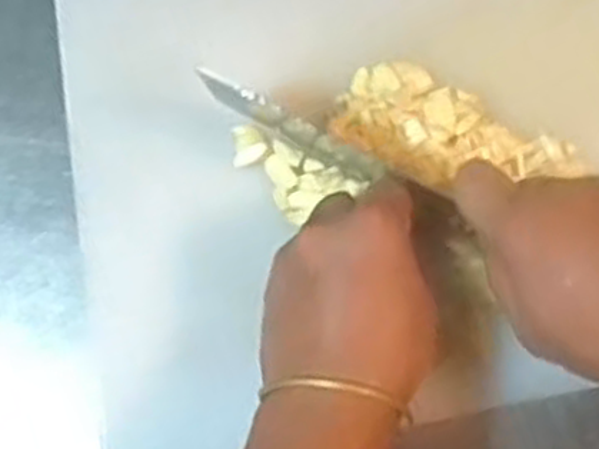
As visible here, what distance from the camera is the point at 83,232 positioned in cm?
58.9

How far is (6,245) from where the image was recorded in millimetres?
590

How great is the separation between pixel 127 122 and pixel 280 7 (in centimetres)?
10.9

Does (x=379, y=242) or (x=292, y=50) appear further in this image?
(x=292, y=50)

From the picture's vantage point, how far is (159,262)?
1.914 feet

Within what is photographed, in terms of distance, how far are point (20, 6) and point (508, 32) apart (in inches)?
11.47

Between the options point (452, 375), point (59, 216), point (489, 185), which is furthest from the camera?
point (59, 216)

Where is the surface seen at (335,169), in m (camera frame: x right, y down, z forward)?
(0.020, -0.031, 0.559)

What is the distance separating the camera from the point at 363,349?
1.490 ft

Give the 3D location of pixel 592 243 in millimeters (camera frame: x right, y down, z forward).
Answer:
(129, 9, 438)

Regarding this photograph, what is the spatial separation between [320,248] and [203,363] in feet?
0.46

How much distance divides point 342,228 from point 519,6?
0.20 meters

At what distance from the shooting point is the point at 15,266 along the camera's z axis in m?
0.59

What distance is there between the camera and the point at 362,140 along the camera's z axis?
1.826ft

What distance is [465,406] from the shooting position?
1.760 ft

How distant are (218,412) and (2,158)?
0.19 metres

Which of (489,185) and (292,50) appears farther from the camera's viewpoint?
(292,50)

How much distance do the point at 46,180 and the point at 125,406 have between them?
0.14 meters

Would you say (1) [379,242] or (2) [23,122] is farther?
(2) [23,122]

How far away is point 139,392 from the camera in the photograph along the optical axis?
57.4cm

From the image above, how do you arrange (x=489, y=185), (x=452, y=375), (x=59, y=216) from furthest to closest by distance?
1. (x=59, y=216)
2. (x=452, y=375)
3. (x=489, y=185)

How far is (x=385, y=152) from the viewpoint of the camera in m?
0.56

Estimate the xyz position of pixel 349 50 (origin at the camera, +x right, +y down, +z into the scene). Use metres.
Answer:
(0.029, -0.101, 0.585)
